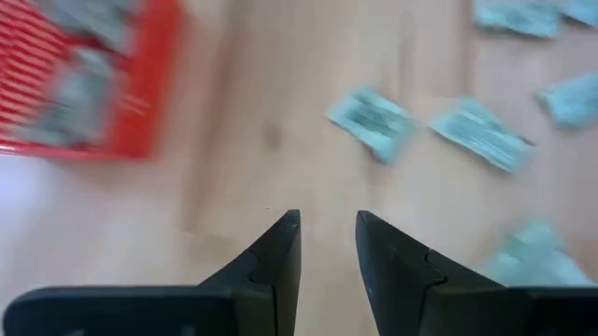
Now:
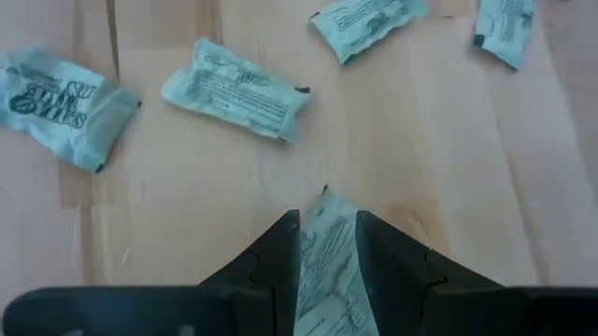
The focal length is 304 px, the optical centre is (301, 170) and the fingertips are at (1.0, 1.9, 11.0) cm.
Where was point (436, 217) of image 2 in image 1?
out of view
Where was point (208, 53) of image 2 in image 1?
[469, 106]
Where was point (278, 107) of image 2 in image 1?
[512, 151]
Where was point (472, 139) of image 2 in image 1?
out of view
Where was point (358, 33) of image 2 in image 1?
[576, 107]
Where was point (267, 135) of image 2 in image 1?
[500, 167]
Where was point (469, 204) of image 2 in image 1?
out of view
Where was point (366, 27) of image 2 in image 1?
[583, 104]
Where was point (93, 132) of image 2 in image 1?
[393, 140]
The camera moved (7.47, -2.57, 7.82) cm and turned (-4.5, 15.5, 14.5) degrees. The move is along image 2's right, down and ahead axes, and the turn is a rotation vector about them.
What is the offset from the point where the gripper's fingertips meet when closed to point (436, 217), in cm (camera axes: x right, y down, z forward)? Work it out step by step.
In image 1: out of view, so can't triangulate
Estimated depth ≈ 13.7 cm
Right of the camera = (x - centre x) · depth / focal length = (436 - 301) · 13.7 / 304 = 6.1 cm
Down from the camera = (y - centre y) · depth / focal length = (217 - 170) · 13.7 / 304 = 2.1 cm
From the fingertips = (right, down, depth) - fingertips = (6.1, 2.1, 13.7) - (1.0, 1.9, 11.0) = (5.1, 0.2, 2.7) cm
Between the fingers? no
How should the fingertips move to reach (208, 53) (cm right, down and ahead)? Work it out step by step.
In image 1: (469, 106)
Lens distortion: small
Corrected for the turn = (469, 106) rotated by (4.5, -15.5, -14.5) degrees = (355, 60)
Shift in x = 355 - 208 = 147 px
Pixels from centre = 355 - 301 = 54 px
Depth = (focal length · move right - pixels from centre · move ahead) / shift = (304 · 7.47 - 54 · 7.82) / 147 = (2270.88 - 422.28) / 147 = 1848.6 / 147 = 12.6 cm
Right of the camera = (x - centre x) · depth / focal length = (208 - 301) · 12.6 / 304 = -3.9 cm
Down from the camera = (y - centre y) · depth / focal length = (53 - 170) · 12.6 / 304 = -4.8 cm
From the fingertips = (right, down, depth) - fingertips = (-3.9, -4.8, 12.6) - (1.0, 1.9, 11.0) = (-4.9, -6.7, 1.6) cm
Between the fingers? no
